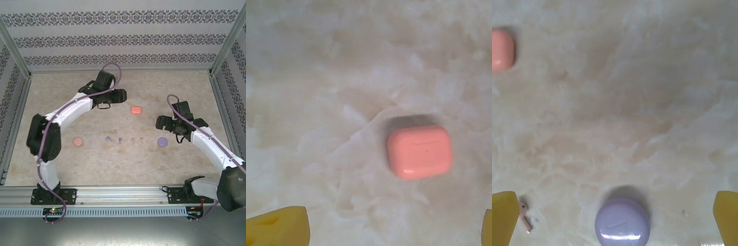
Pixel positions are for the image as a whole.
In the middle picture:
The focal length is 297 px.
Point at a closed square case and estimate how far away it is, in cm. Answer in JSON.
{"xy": [419, 151], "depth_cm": 25.1}
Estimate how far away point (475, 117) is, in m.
0.31
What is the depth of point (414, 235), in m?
0.26
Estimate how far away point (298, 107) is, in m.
0.24
